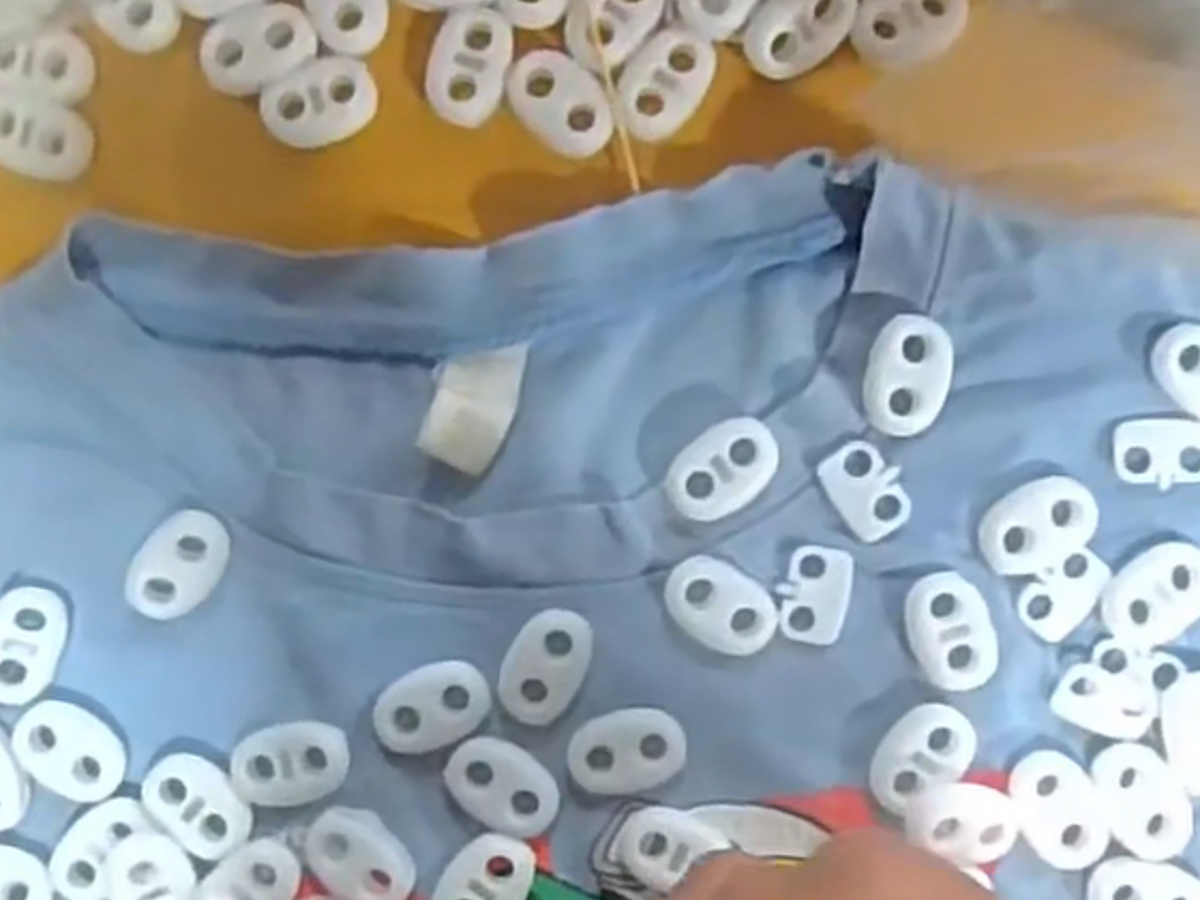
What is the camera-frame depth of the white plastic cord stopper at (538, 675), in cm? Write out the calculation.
Opposite edges: (573, 611), (515, 721)
Actual size across the view ≈ 2.3 cm
Size in the image = √((573 − 515)² + (721 − 611)²) = 124 px
Focal length ≈ 1280 px
Distance = focal length × actual size ÷ size in the image = 1280 × 2.3 ÷ 124 = 23.7 cm
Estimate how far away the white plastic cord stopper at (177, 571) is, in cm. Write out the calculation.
Opposite edges: (213, 515), (141, 614)
Actual size across the view ≈ 2.3 cm
Size in the image = √((213 − 141)² + (614 − 515)²) = 122 px
Distance = focal length × actual size ÷ size in the image = 1280 × 2.3 ÷ 122 = 24.1 cm
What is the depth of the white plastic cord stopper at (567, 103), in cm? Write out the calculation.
Opposite edges: (517, 59), (604, 146)
Actual size across the view ≈ 2.3 cm
Size in the image = √((604 − 517)² + (146 − 59)²) = 123 px
Distance = focal length × actual size ÷ size in the image = 1280 × 2.3 ÷ 123 = 23.9 cm
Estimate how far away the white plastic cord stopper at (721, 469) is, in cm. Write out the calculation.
Opposite edges: (675, 509), (770, 430)
Actual size across the view ≈ 2.3 cm
Size in the image = √((770 − 675)² + (509 − 430)²) = 124 px
Distance = focal length × actual size ÷ size in the image = 1280 × 2.3 ÷ 124 = 23.7 cm
